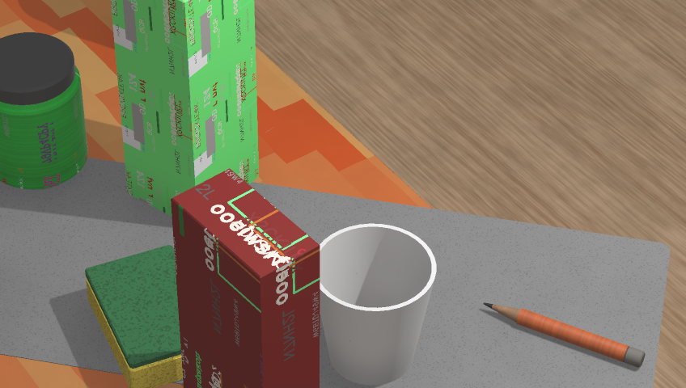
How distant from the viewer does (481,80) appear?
2.73m

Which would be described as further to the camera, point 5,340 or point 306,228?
point 306,228

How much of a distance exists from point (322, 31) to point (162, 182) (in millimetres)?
1438

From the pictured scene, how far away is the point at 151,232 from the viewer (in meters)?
1.40

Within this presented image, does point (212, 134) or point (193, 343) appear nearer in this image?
point (193, 343)

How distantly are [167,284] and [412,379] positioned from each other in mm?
177

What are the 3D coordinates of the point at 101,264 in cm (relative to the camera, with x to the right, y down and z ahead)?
(-16.4, 4.8, 132.6)

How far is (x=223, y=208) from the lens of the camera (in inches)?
44.87

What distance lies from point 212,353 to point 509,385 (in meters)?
0.21

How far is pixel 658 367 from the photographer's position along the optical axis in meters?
2.32

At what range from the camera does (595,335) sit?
1.31 meters

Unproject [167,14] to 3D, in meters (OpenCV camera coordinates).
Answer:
(-0.115, -0.117, 1.279)

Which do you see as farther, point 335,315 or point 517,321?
point 517,321

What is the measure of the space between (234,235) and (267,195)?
0.995 feet

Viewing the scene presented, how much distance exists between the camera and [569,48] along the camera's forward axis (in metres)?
2.78

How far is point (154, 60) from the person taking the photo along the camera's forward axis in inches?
51.76

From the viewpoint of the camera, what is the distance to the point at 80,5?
1.60 metres
